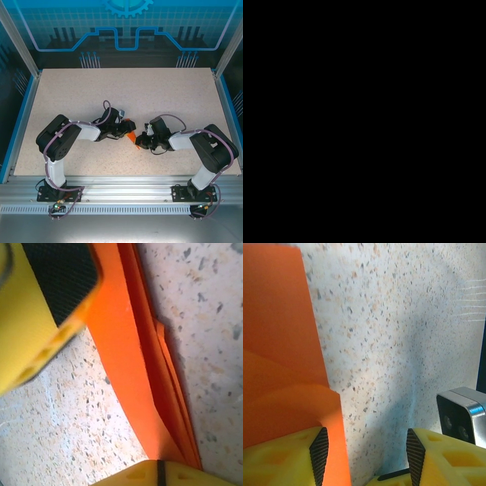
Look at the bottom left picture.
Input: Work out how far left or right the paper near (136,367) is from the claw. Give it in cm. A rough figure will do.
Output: left: 1 cm
